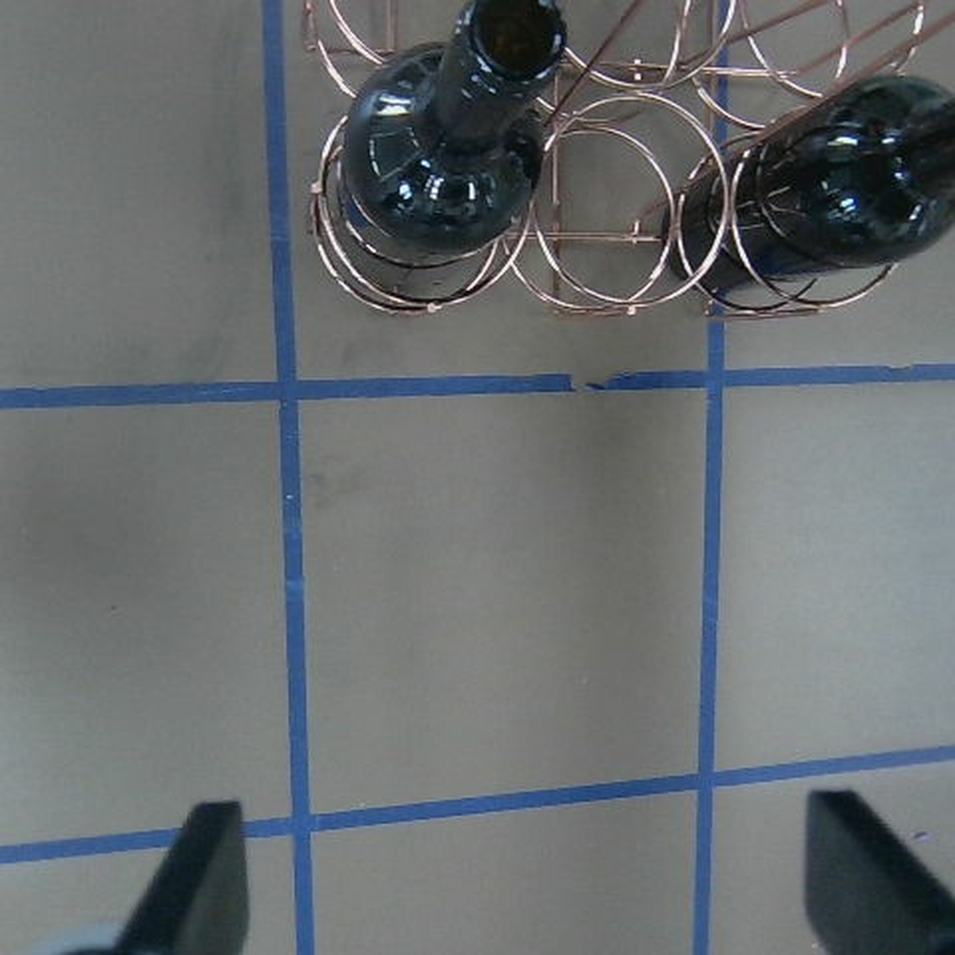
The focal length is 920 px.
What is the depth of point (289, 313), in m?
0.471
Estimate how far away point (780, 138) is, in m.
0.367
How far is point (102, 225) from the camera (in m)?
0.450
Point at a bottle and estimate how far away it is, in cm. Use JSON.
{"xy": [442, 134], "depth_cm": 28.0}
